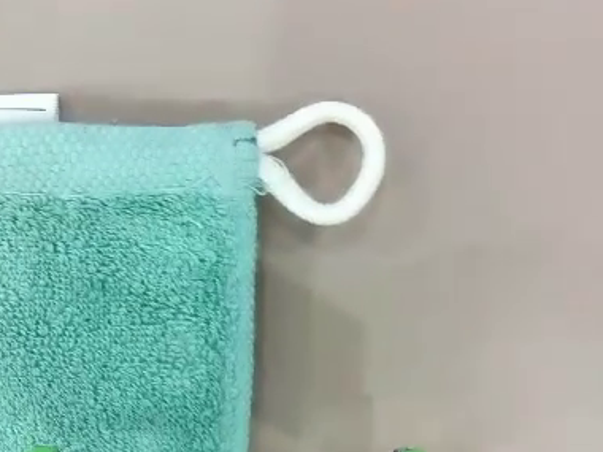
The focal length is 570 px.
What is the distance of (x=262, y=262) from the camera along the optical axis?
0.463ft

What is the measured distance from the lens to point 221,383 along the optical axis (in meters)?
0.138

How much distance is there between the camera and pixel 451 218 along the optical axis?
0.467 feet

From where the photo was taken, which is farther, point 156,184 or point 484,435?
point 484,435

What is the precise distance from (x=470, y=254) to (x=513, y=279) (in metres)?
0.015

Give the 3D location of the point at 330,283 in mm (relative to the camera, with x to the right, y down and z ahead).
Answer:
(7, 14, 144)

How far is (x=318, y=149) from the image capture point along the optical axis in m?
0.137

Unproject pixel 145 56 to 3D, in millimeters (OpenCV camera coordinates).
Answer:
(-36, -41, 129)

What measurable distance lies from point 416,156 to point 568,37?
5.4cm

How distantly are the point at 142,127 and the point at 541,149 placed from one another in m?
0.099

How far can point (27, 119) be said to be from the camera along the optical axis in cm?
12.9

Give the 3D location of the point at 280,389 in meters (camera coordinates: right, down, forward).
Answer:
(-0.005, 0.043, 0.149)

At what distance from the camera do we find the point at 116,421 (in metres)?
0.140

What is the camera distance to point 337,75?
133mm

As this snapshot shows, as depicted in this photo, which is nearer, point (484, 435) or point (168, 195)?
point (168, 195)

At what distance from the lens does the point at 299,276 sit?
0.468 ft

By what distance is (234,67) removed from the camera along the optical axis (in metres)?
0.131

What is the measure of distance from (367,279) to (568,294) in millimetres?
59

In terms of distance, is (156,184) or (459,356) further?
(459,356)

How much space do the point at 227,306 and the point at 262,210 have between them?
0.081ft
